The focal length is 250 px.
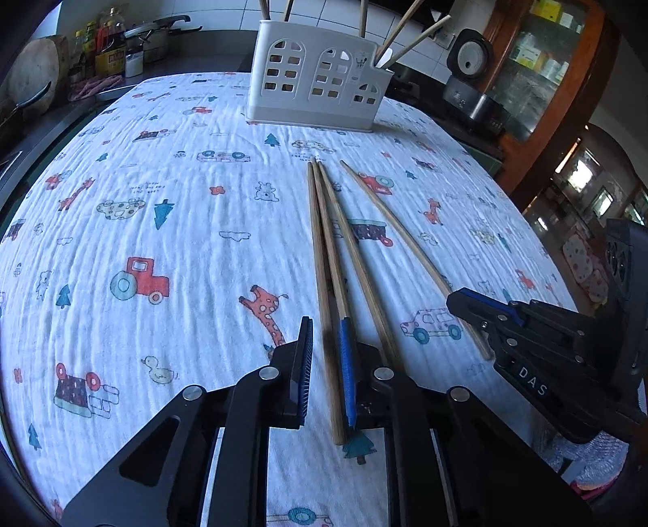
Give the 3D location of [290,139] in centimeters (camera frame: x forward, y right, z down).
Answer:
(27.1, -4.3, -14.6)

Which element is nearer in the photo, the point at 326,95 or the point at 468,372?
the point at 468,372

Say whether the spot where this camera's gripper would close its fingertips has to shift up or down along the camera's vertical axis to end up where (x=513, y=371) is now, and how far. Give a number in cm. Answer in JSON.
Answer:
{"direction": "down", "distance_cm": 2.2}

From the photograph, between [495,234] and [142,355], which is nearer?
[142,355]

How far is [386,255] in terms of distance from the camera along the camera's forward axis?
0.631 ft

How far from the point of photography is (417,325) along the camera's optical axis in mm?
160

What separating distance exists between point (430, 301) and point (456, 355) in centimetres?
4.6

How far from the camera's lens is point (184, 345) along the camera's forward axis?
113 millimetres

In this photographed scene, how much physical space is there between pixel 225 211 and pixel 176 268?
6.0cm

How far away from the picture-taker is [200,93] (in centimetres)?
33.0

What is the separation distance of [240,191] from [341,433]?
18.9cm

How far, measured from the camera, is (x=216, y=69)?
0.505m

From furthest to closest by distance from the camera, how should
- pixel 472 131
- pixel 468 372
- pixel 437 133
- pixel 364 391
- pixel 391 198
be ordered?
pixel 472 131
pixel 437 133
pixel 391 198
pixel 468 372
pixel 364 391

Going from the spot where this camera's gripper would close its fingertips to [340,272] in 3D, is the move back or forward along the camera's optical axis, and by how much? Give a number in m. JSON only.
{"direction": "forward", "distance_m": 0.037}

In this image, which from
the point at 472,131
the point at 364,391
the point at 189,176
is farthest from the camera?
the point at 472,131

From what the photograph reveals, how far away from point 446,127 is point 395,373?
92.2cm

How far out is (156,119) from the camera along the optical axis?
24.7 cm

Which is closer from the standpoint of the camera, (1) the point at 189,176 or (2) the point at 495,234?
(1) the point at 189,176

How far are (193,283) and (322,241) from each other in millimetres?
94

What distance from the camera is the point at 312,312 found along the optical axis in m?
0.147

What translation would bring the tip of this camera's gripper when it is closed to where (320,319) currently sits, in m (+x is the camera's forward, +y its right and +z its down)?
(0.016, -0.004, -0.001)

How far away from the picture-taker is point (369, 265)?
7.11 inches

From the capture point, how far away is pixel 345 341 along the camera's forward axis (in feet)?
0.336

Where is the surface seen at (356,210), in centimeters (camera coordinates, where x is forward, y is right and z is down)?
(21.6, 2.6, -4.6)

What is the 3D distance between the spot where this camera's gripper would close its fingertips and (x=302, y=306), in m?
0.024

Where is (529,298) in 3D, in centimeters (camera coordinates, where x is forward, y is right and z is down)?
(22.0, 23.8, 4.2)

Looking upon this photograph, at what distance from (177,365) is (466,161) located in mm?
565
